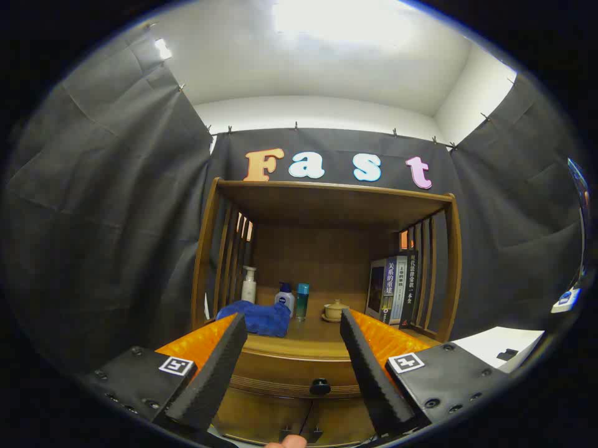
Quick one: depth of the surface at 458,182? Roughly is fine.
1.2m
Of the surface at 405,146 and the surface at 191,134, which has the smaller depth?
the surface at 191,134
Is the surface at 336,156 in front of the surface at 139,194, as seen from the camera? Answer yes or no.
no
How far is the surface at 364,224 from where the picture was taken? Roughly is fine.
0.7m
How far is the surface at 336,156 to the surface at 405,146? Roughly is fine.
0.7m
The surface at 382,140 is how far from the camera? Roughly is fine.
1.4m
